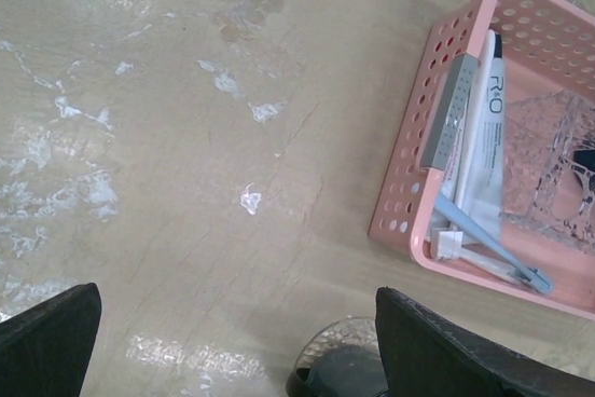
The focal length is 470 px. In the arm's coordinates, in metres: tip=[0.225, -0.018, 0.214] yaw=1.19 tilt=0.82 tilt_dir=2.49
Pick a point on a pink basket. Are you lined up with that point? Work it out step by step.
Pink basket: pixel (568, 53)
Where the gripper would land if it went straight down: (173, 234)
Gap right in the image ≈ 0.315 m
Gap up in the image ≈ 0.147 m
Image right, in the arm's axes = (cos(yaw), sin(yaw)) = (cos(1.19), sin(1.19)) = (0.372, 0.928)
Image up, in the arm's axes = (-sin(yaw), cos(yaw)) = (-0.928, 0.372)
Move = gap right × image right + gap up × image up = 0.315 × (0.372, 0.928) + 0.147 × (-0.928, 0.372) = (-0.019, 0.347) m
Target = tip + move = (0.225, -0.018) + (-0.019, 0.347) = (0.206, 0.329) m
Distance to move = √((-0.019)² + 0.347²) = 0.348 m
Lined up (within 0.02 m)? 0.348 ≥ 0.02, so no
